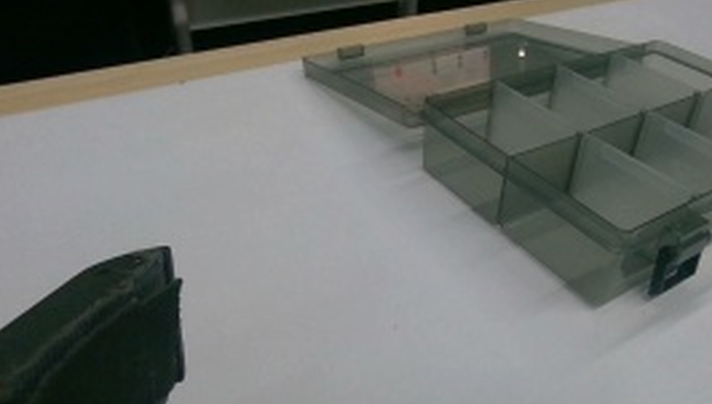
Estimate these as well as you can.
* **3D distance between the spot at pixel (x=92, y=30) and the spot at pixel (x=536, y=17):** 109.7 centimetres
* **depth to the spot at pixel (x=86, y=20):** 130.7 centimetres
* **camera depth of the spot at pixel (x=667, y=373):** 20.4 centimetres
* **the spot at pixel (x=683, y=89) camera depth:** 31.6 centimetres
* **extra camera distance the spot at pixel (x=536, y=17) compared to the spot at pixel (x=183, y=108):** 16.7 centimetres
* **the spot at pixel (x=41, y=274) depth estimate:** 24.5 centimetres
